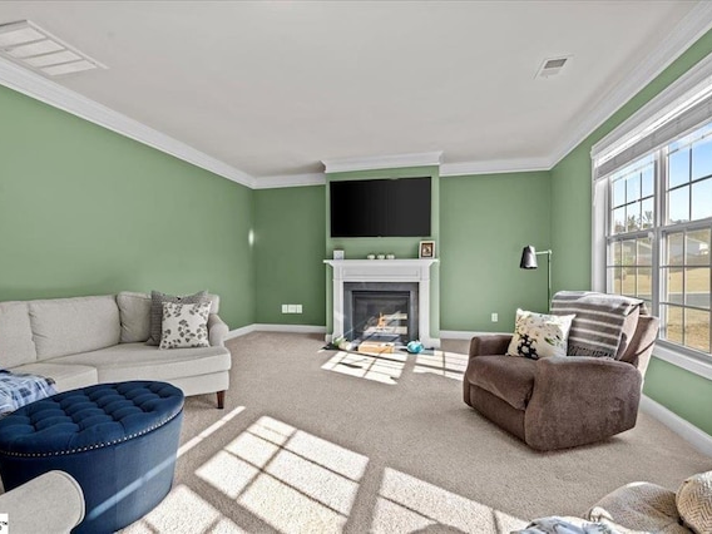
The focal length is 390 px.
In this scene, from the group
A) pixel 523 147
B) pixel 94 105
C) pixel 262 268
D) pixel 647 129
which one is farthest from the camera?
pixel 262 268

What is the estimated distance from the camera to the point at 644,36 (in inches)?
101

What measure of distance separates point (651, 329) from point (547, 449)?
3.12 ft

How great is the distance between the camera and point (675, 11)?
7.59 ft

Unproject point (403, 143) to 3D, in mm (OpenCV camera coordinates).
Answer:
(558, -1477, 4706)

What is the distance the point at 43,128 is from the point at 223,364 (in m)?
2.38

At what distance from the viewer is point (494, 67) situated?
2.93 m

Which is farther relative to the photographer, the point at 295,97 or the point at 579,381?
the point at 295,97

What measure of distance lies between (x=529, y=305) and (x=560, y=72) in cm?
333

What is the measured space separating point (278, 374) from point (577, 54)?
143 inches

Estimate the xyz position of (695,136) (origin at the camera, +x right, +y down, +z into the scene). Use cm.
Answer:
(215, -83, 254)

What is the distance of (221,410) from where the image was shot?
293 cm

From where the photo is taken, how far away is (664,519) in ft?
3.59

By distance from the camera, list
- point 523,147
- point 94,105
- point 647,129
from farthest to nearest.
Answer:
point 523,147 → point 94,105 → point 647,129

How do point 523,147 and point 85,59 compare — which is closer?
point 85,59

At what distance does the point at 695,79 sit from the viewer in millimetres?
2330

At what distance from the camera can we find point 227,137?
4.37 meters

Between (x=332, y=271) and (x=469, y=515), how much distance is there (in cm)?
413

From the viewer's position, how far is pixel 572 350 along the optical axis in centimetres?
277

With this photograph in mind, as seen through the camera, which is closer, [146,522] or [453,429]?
[146,522]

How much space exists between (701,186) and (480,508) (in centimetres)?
237

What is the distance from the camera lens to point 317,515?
1721 millimetres

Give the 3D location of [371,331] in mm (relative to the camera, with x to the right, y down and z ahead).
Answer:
(215, 905, 5507)
